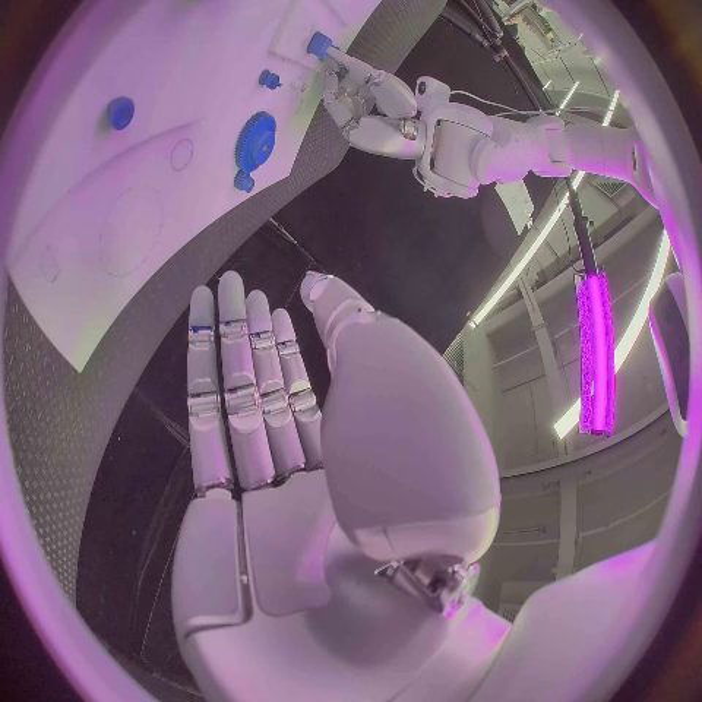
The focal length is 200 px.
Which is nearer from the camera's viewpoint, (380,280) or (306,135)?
(306,135)

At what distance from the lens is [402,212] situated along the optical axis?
0.872 m

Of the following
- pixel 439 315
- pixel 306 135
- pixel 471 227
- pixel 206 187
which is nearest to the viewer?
pixel 206 187

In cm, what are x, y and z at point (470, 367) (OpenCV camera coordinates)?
(162.4, 18.0, 224.5)

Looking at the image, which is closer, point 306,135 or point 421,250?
point 306,135

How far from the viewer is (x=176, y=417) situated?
0.536 meters

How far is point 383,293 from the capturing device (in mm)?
1094

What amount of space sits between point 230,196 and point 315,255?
86.4 centimetres

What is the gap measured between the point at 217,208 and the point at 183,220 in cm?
5.6

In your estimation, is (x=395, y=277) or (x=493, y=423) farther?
(x=493, y=423)

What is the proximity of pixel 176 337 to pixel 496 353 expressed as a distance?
12.051 feet

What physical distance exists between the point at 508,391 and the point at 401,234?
289.4 cm

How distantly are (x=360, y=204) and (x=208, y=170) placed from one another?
2.898 ft

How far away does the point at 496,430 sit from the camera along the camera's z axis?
2.333 m

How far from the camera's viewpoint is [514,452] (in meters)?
1.930

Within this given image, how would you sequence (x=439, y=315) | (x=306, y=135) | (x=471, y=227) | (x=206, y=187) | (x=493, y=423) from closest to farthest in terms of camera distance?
(x=206, y=187) → (x=306, y=135) → (x=471, y=227) → (x=439, y=315) → (x=493, y=423)

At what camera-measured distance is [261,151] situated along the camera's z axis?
0.547 feet

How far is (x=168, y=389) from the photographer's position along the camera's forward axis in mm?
530

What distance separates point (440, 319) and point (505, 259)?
51.8 centimetres

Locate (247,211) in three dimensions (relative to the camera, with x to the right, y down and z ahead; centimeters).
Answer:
(-15.9, -18.3, 27.1)

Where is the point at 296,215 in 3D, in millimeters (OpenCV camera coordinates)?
(-252, -564, 921)

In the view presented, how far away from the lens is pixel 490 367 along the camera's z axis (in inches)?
97.53

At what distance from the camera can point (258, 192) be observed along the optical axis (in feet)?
0.863
